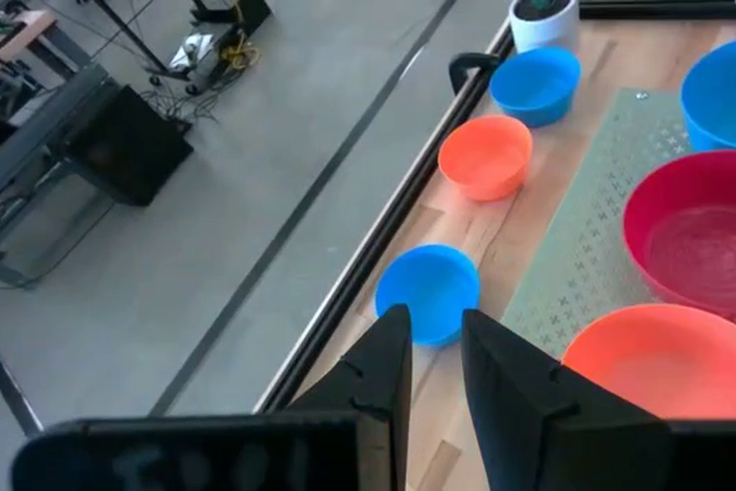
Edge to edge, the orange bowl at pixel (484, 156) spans 4.6 inches.
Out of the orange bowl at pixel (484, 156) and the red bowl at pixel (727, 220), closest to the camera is the red bowl.
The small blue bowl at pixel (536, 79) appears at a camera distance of 25.3 inches.
